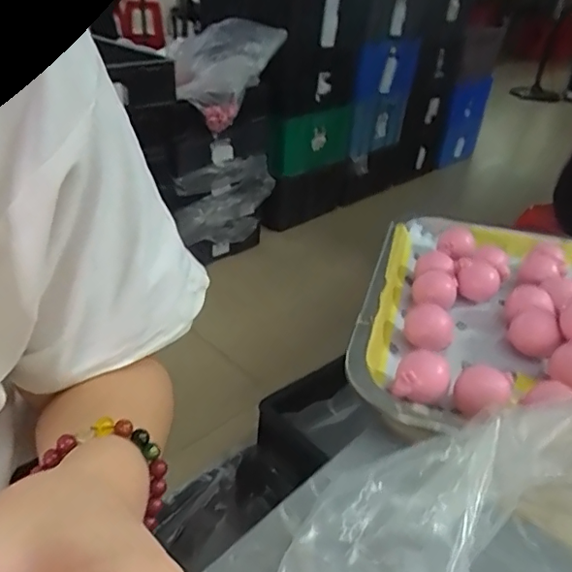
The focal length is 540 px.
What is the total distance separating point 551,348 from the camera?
334 mm

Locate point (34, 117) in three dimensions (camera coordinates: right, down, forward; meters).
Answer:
(-0.094, -0.063, 0.201)

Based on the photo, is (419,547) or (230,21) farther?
(230,21)

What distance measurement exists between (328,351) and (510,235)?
146.4 centimetres

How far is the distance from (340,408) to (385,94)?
1275 mm

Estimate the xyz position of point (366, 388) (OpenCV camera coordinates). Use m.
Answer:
(0.043, 0.054, 0.284)

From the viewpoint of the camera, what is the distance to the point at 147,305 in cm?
29.7

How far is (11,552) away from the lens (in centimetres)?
13.2

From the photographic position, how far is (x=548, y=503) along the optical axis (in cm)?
24.2

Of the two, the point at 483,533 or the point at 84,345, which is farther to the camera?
the point at 84,345

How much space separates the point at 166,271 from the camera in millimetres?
304

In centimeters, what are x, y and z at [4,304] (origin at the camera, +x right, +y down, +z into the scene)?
(-12.2, 0.8, 23.4)

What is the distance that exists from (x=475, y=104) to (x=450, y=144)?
31.2cm

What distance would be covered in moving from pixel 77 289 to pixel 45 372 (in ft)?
0.196

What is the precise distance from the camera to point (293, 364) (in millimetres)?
1961

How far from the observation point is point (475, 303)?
15.16 inches

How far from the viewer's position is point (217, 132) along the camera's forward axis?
5.151 ft

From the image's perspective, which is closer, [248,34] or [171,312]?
[171,312]

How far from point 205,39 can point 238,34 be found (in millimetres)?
101

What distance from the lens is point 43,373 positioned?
287 millimetres

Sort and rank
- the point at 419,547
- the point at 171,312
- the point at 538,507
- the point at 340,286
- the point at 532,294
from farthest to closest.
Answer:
1. the point at 340,286
2. the point at 532,294
3. the point at 171,312
4. the point at 538,507
5. the point at 419,547

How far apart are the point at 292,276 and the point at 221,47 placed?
0.830m

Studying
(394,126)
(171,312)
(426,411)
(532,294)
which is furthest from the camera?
(394,126)
